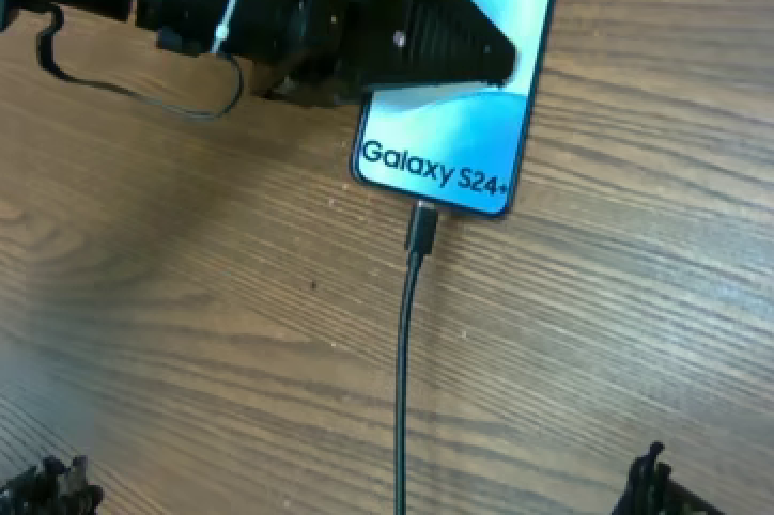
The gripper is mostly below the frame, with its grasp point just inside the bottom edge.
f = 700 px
**Question:** The phone located at (x=441, y=133): how far in front of the fingers, along the direction the hand points, in mm?
**Answer:** 236 millimeters

**Question:** Does the direction the gripper faces take it within 50 millimeters of the phone located at (x=441, y=133)? (Y/N)
**Answer:** Y

